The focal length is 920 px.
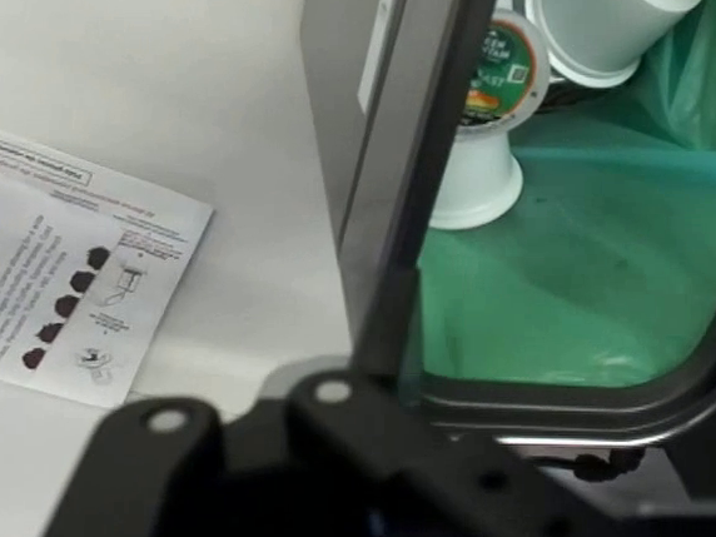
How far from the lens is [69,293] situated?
1.535ft

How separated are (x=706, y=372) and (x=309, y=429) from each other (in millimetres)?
194

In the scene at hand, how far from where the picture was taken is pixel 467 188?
0.320 meters

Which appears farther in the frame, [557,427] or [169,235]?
[169,235]

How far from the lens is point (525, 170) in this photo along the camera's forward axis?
0.339 metres

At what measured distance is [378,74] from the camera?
0.244 metres

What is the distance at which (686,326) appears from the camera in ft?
0.904

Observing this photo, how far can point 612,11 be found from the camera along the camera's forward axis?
10.93 inches

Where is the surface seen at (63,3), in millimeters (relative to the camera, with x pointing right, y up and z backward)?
(-118, 108, -388)

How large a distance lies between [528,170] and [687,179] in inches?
3.04

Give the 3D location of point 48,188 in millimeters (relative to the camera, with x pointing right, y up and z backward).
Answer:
(-136, 37, -433)

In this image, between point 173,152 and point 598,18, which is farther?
point 173,152

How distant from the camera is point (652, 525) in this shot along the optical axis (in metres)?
0.089

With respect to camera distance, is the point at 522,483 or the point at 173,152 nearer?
the point at 522,483

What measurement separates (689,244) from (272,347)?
0.925 ft

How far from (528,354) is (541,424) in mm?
24

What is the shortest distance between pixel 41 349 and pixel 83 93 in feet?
0.463

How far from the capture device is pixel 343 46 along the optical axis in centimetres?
29.9

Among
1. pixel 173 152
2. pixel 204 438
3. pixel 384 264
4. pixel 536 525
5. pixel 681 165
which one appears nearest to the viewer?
pixel 536 525

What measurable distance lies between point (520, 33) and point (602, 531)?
0.209m

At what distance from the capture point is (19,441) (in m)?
0.477

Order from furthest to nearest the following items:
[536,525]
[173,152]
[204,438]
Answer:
1. [173,152]
2. [204,438]
3. [536,525]

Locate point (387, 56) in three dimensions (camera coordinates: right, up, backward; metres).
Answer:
(0.008, 0.055, -0.237)
